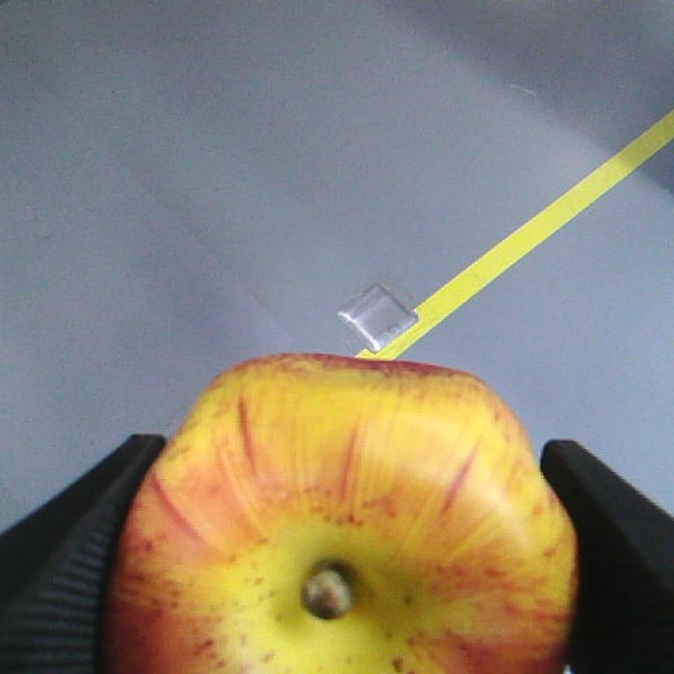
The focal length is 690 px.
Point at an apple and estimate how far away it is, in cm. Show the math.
Location: (344, 516)
Edge pixels: (128, 513), (565, 513)
Span in pixels = 565 - 128 = 437 px
Actual span ≈ 6.2 cm
Distance from the camera = focal length · actual span / span in pixels = 690 · 6.2 / 437 = 9.8 cm
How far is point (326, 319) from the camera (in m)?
1.30
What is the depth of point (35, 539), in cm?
8.4
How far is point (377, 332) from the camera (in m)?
1.28
